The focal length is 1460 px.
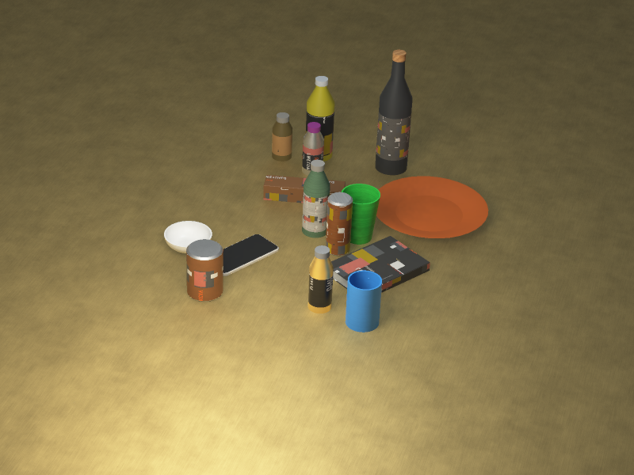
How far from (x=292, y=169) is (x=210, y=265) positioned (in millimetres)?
573

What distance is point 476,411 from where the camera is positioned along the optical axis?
2734 mm

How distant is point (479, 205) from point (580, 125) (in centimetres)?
51.5

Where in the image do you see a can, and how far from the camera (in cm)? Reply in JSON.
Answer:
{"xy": [204, 270], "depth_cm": 294.4}

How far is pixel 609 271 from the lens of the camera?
313.5cm

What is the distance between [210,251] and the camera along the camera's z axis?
2.950 m

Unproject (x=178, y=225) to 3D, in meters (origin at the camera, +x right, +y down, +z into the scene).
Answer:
(-0.300, -0.027, 3.177)

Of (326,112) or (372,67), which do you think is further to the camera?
(372,67)

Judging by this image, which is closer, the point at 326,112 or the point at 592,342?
the point at 592,342

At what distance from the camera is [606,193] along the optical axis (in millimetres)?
3405

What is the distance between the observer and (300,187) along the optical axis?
10.845 ft

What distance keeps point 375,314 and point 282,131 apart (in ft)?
2.250

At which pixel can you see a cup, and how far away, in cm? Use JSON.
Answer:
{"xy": [363, 211], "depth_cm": 313.0}

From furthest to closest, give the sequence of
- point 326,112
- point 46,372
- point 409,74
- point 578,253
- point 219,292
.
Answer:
point 409,74
point 326,112
point 578,253
point 219,292
point 46,372

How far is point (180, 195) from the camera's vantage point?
3.332m

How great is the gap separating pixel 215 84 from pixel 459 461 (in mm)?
1513

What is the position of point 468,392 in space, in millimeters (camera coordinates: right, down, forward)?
(288, 294, 2780)

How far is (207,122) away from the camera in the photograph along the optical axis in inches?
142.54

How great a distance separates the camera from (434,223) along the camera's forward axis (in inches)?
128.46
